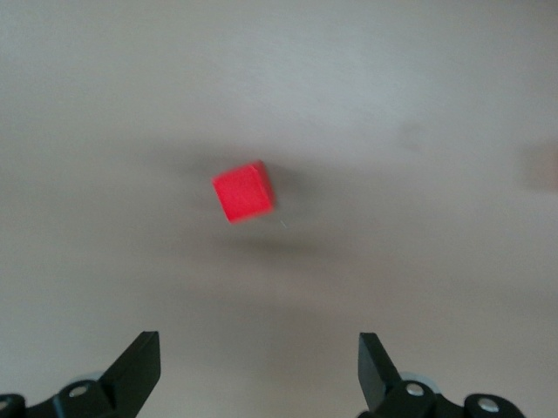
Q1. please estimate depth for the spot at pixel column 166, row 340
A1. The distance from the camera to the spot at pixel column 166, row 340 comes out to 44.9 cm.

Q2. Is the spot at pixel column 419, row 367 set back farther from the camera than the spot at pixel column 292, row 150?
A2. Yes.

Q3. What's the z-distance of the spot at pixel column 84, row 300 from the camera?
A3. From the viewpoint of this photo, the spot at pixel column 84, row 300 is 43.9 cm away.

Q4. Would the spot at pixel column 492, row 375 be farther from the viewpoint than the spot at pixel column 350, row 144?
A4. Yes.

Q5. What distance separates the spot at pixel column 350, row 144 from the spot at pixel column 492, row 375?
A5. The distance of the spot at pixel column 350, row 144 from the spot at pixel column 492, row 375 is about 36.1 cm.

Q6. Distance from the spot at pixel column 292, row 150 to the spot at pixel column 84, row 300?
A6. The spot at pixel column 292, row 150 lies at a distance from the spot at pixel column 84, row 300 of about 33.3 cm.

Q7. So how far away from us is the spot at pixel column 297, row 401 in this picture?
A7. The depth of the spot at pixel column 297, row 401 is 46.8 cm.

